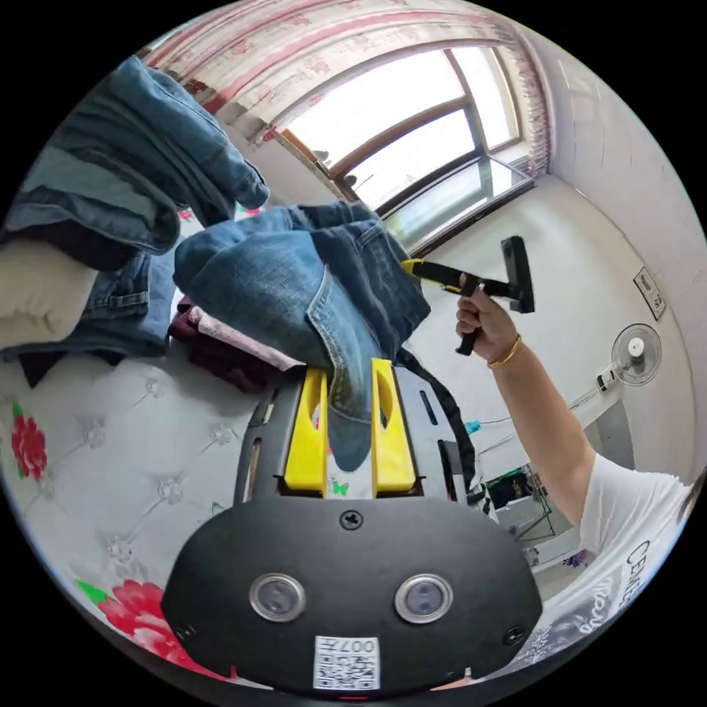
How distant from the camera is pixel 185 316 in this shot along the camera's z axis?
229 mm

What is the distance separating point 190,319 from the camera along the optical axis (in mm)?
229

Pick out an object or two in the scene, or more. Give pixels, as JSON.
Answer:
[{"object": "blue jeans", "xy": [294, 280]}, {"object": "fan", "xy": [635, 353]}]
